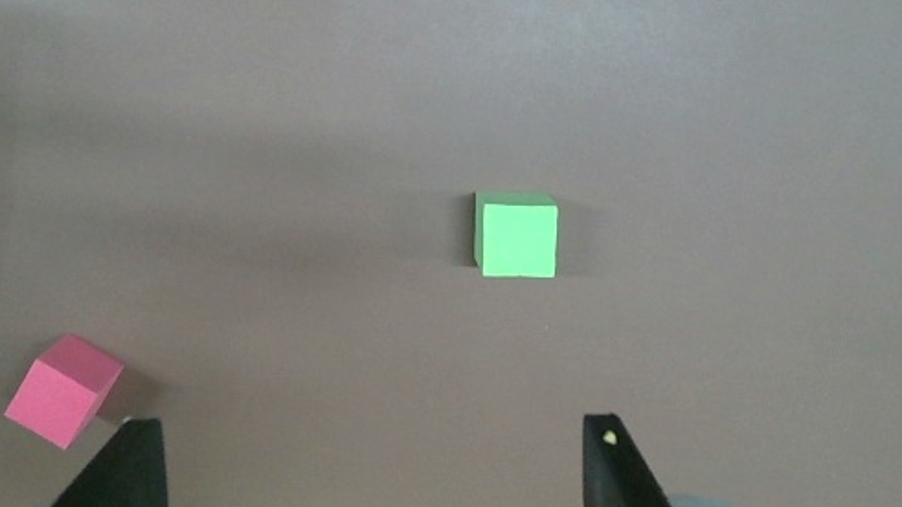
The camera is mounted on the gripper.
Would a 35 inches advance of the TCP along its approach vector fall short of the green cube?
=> No
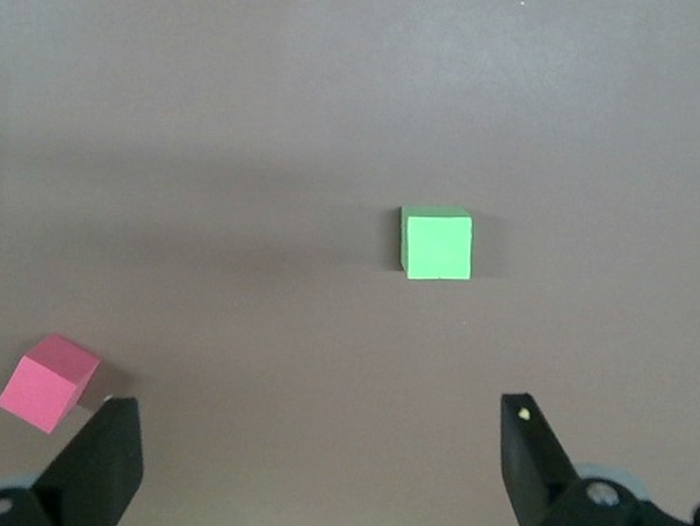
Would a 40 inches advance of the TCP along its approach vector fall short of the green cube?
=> No
